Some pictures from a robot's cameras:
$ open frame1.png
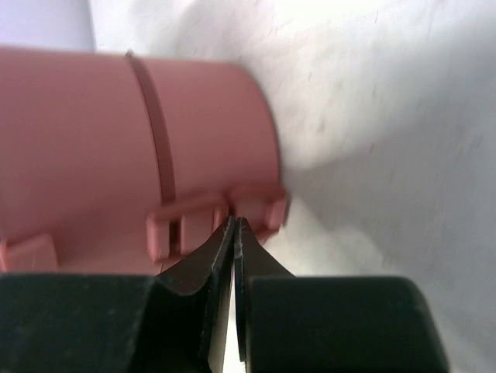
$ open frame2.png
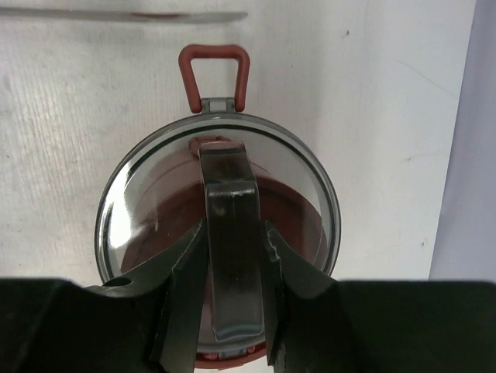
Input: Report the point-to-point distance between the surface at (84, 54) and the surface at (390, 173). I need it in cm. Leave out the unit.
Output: 35.8
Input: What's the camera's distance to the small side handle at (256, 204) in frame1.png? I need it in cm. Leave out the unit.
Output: 16.0
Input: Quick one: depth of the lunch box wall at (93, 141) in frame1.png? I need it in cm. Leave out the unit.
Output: 11.3
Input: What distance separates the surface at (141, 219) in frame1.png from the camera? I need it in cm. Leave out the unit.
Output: 12.6
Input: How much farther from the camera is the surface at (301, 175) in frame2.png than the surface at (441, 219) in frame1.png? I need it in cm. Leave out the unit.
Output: 7.2
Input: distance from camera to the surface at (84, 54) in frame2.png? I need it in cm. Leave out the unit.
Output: 26.2
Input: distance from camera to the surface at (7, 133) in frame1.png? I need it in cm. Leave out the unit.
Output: 10.3
